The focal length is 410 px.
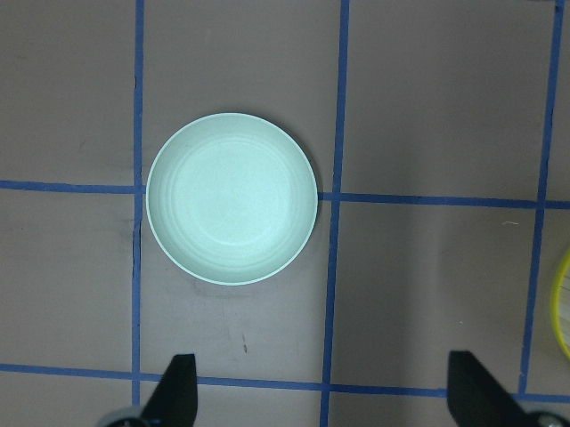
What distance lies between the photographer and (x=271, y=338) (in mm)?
516

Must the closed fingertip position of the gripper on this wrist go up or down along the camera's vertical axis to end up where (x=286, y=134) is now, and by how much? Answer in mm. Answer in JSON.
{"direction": "up", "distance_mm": 147}

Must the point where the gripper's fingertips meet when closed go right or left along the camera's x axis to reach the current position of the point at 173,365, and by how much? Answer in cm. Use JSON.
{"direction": "left", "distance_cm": 5.0}

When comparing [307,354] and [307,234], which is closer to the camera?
[307,234]

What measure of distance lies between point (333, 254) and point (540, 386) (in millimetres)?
304

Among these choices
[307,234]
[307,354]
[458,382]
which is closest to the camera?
[458,382]

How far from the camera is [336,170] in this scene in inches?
19.50

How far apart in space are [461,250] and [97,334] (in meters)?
0.466

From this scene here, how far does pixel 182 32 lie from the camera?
489 mm

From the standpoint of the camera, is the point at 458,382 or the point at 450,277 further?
the point at 450,277

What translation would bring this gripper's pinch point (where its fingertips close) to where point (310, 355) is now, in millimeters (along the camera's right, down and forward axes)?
(15, 120, 355)

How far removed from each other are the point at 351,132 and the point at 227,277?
22.9 centimetres

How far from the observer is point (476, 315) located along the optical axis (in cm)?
50.3

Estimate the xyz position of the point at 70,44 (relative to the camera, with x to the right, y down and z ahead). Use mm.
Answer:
(-263, -203, 495)

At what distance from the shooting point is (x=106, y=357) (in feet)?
1.726

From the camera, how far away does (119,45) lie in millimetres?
493

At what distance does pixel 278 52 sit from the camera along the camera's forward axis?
1.597 ft

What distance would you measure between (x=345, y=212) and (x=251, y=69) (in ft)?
0.668

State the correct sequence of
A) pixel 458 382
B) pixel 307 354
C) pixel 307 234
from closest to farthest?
pixel 458 382 → pixel 307 234 → pixel 307 354

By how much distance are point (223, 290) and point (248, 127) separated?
202mm

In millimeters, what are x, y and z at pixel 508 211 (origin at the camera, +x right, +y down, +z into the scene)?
(262, -2, 492)

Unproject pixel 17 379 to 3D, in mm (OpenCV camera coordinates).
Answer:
(-354, 218, 533)

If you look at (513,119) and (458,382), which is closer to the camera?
(458,382)

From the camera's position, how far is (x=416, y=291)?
0.504m

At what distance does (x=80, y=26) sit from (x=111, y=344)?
0.395m

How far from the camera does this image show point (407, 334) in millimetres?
509

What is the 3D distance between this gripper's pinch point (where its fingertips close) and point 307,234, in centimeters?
31.9
